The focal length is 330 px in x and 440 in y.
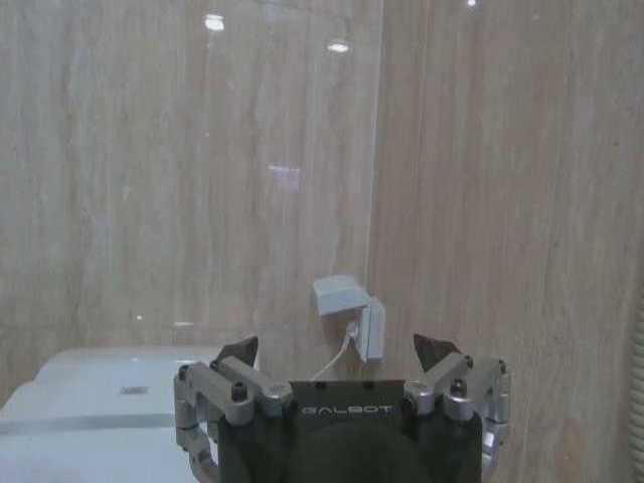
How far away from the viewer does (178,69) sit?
2.419ft

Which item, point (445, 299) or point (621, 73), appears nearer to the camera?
point (621, 73)

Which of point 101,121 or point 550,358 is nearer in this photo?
point 550,358

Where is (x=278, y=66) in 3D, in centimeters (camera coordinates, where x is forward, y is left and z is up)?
(78.1, 11.4, 32.6)

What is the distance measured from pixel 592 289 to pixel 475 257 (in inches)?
6.68

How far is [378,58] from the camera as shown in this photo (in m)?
0.862

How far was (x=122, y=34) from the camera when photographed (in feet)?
2.339

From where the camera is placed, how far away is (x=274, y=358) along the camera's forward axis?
83.6cm

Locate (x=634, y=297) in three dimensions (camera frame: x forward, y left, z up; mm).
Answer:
(266, -257, -32)

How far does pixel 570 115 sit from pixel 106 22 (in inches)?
34.28

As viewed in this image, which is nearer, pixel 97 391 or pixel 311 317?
pixel 97 391

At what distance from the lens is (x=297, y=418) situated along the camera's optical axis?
0.118 meters

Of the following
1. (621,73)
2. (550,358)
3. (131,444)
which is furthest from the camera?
(131,444)

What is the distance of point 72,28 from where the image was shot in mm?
699

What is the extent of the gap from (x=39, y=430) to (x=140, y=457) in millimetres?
168

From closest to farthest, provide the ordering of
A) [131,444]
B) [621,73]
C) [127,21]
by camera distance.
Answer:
[621,73], [131,444], [127,21]

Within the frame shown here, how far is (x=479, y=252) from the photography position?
45.6 cm

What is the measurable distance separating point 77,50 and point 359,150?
66.9cm

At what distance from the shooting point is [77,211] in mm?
729

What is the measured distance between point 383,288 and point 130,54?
0.703 m

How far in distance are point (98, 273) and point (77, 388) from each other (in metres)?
0.262

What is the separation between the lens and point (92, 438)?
48.2 cm

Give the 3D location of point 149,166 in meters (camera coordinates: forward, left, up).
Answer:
(0.745, 0.408, 0.139)
